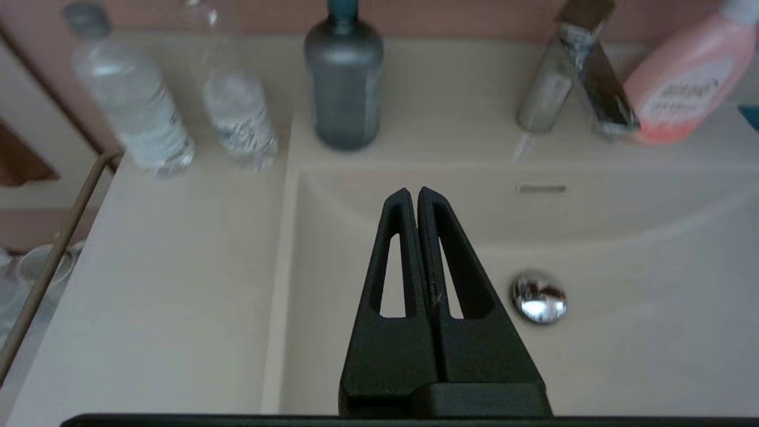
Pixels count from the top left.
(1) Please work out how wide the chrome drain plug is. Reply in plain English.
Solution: Best guess: 0.071 m.
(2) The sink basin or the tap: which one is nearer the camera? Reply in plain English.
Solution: It's the tap.
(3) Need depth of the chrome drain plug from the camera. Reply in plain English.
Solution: I'd say 0.479 m.
